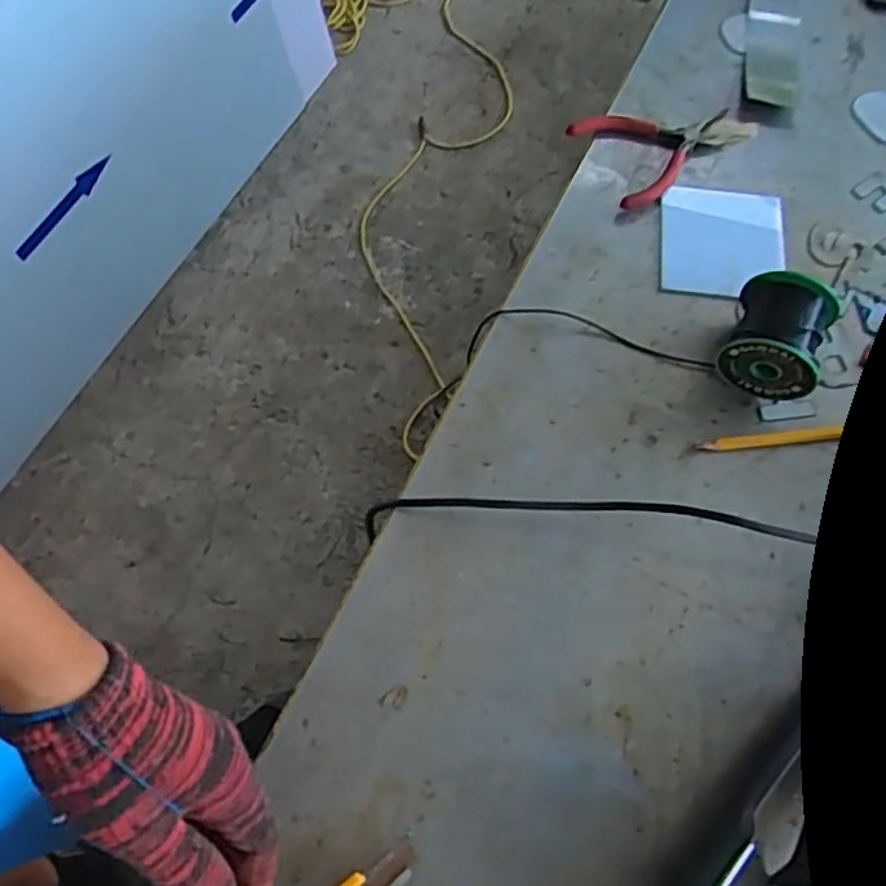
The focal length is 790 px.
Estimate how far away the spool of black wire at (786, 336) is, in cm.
58.9
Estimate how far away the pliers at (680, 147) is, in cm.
69.3
